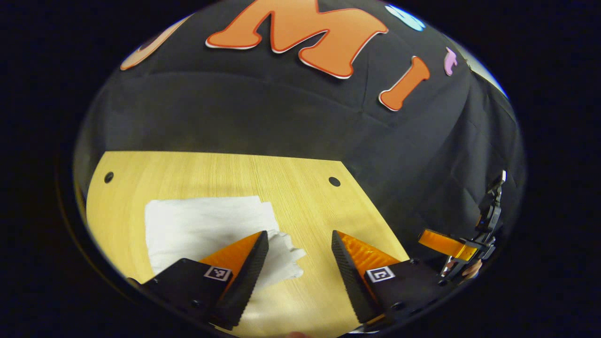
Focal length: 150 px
### More than 30 inches between the camera and the spot at pixel 192,120?
no

### Depth of the light wooden counter at 300,188 from the viewer (inches)? Number only.
20.6

### Camera-to-black cloth wall at 243,122 range (inches)? Number only.
15.3

### I need to know: is the spot at pixel 274,110 nearer the camera than the spot at pixel 265,61 is?
no

### What is the depth separation between the spot at pixel 245,104 and the spot at pixel 375,197, the farther of the two (inches)? Number only.
17.1

### Who's farther from the camera here, the spot at pixel 233,220 or the spot at pixel 372,263?
spot at pixel 233,220

